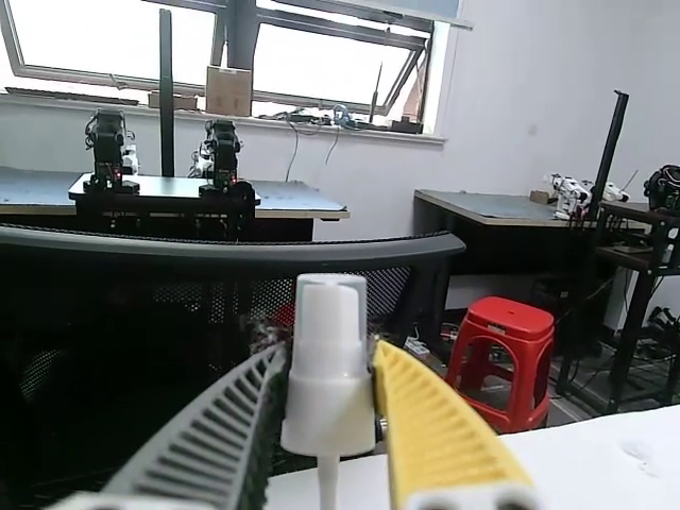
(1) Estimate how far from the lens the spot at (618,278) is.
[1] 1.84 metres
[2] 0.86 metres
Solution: [1] 1.84 metres
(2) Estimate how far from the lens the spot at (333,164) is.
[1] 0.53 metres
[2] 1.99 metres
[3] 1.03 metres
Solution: [2] 1.99 metres
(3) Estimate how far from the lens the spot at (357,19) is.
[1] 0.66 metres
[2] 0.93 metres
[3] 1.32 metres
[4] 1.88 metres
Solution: [4] 1.88 metres
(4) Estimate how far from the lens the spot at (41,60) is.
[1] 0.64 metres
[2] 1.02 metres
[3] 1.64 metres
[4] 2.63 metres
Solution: [3] 1.64 metres
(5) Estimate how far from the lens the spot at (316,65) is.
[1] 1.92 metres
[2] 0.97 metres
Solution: [1] 1.92 metres
